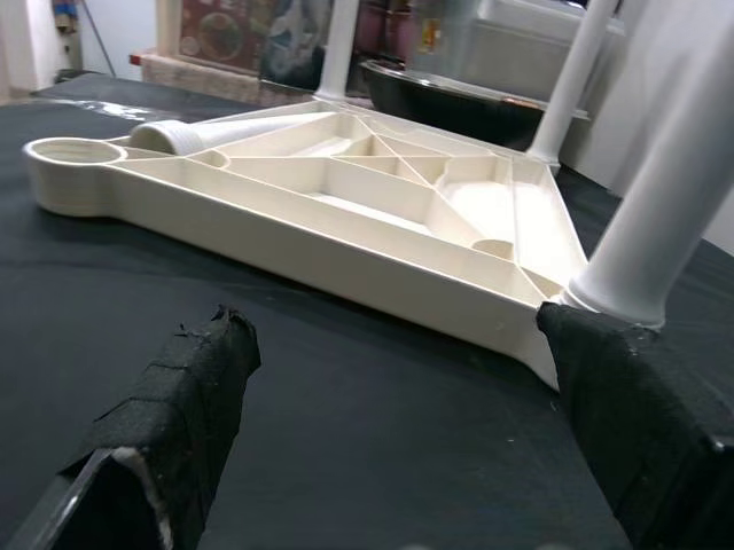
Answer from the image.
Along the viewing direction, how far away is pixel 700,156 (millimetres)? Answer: About 197 millimetres
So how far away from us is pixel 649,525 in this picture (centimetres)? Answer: About 6.9 centimetres
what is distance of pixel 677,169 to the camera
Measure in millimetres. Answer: About 203 millimetres
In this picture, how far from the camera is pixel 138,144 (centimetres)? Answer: About 32.8 centimetres
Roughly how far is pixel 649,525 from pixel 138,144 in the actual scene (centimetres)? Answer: About 35.4 centimetres
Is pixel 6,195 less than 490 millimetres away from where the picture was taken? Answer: Yes
